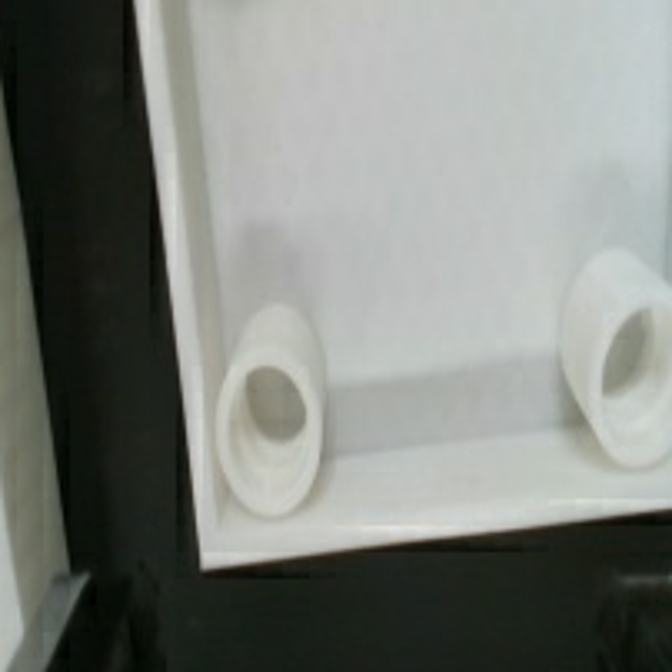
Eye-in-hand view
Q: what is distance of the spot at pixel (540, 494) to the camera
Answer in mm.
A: Around 163 mm.
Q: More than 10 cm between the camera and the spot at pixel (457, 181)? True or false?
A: True.
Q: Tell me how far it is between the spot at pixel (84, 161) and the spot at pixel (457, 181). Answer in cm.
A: Around 12.4 cm.
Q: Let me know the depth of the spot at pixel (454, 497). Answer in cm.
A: Around 16.7 cm.
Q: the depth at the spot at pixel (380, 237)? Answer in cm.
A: Around 17.8 cm.
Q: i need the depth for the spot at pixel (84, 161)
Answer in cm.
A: Around 17.7 cm.
